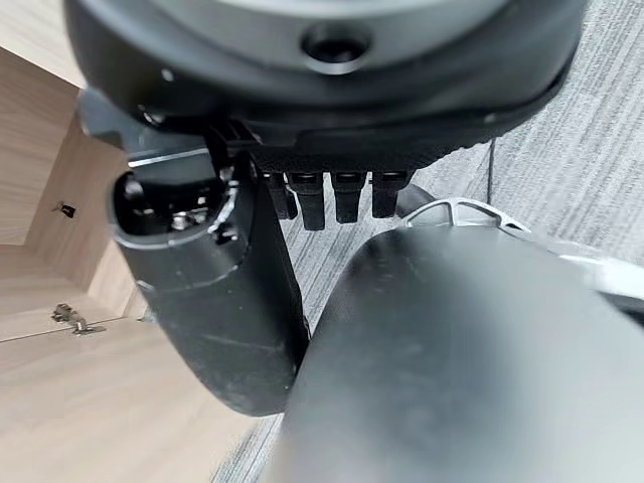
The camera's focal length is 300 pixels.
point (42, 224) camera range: 23 inches
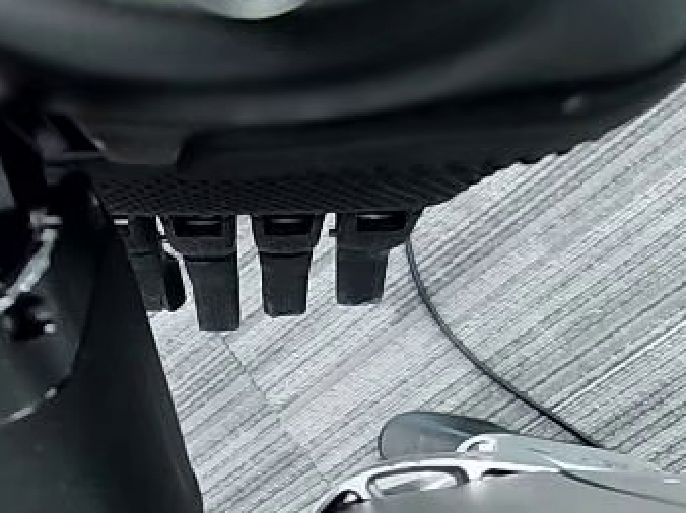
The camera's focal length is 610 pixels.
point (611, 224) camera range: 21 inches
